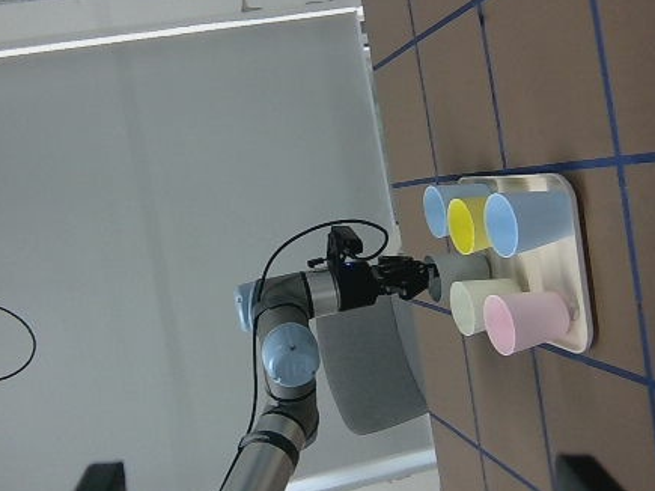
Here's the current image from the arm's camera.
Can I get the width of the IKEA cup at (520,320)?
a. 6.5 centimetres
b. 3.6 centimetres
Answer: a
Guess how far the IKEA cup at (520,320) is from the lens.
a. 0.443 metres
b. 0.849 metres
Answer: b
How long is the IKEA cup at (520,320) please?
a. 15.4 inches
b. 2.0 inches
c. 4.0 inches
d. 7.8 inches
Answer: c
